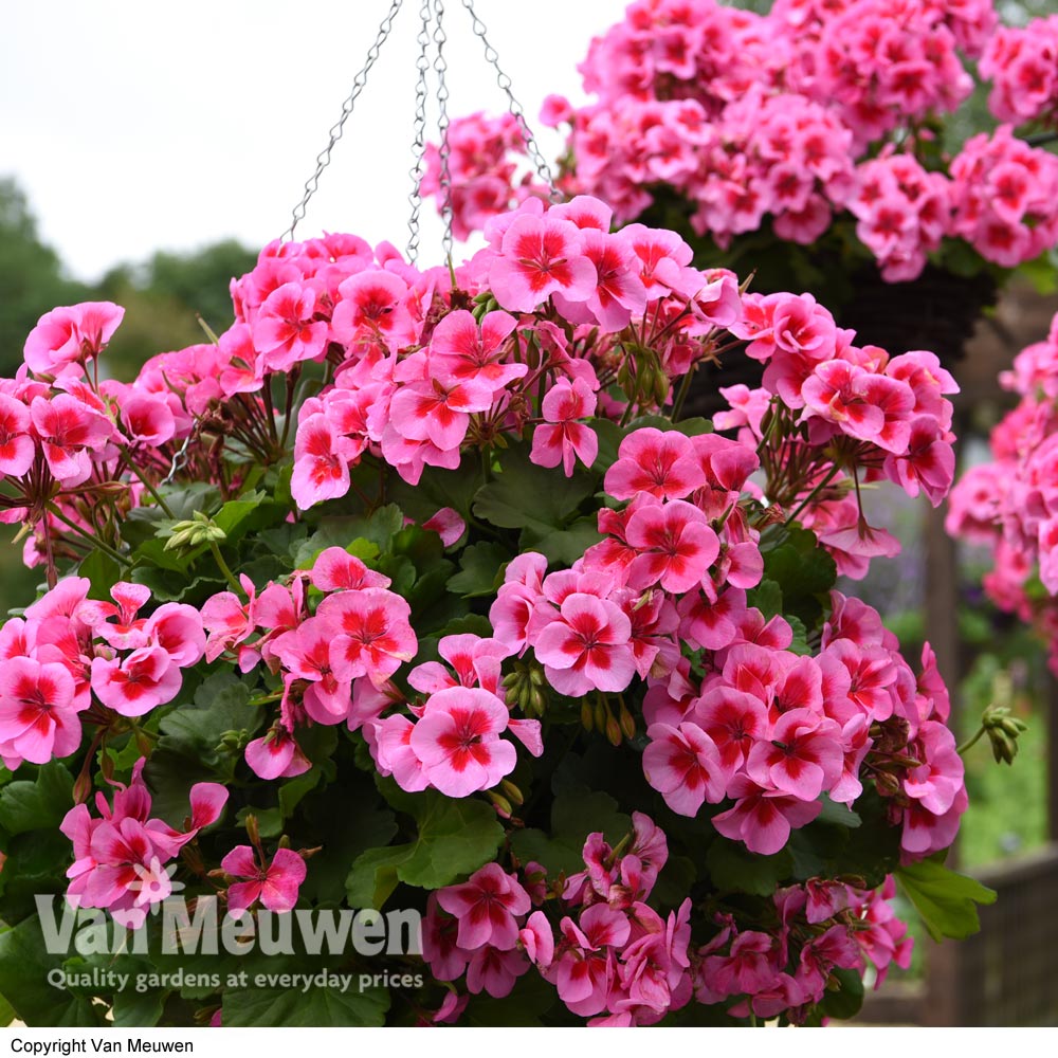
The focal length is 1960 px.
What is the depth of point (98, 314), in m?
0.967
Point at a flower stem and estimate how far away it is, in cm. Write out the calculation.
Position in the image: (89, 536)
Endpoints: (48, 507), (130, 565)
Apparent size = √((130 − 48)² + (565 − 507)²) = 100 px
Actual size ≈ 4.8 cm
Depth = focal length × actual size ÷ apparent size = 1960 × 4.8 ÷ 100 = 94.1 cm
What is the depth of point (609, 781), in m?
0.877
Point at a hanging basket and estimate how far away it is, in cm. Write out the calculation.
Position in the image: (918, 311)
Endpoints: (836, 313), (995, 303)
Apparent size = √((995 − 836)² + (313 − 303)²) = 159 px
Actual size ≈ 11.6 cm
Depth = focal length × actual size ÷ apparent size = 1960 × 11.6 ÷ 159 = 143.0 cm
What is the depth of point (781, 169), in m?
1.338
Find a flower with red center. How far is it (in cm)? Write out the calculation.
Position in the image: (763, 816)
Endpoints: (713, 816), (816, 816)
Apparent size = 816 − 713 = 103 px
Actual size ≈ 4.4 cm
Depth = focal length × actual size ÷ apparent size = 1960 × 4.4 ÷ 103 = 83.7 cm
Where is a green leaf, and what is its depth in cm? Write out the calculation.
Position in the image: (306, 1007)
Endpoints: (223, 1007), (388, 1005)
Apparent size = √((388 − 223)² + (1007 − 1005)²) = 165 px
Actual size ≈ 7.0 cm
Depth = focal length × actual size ÷ apparent size = 1960 × 7.0 ÷ 165 = 83.2 cm
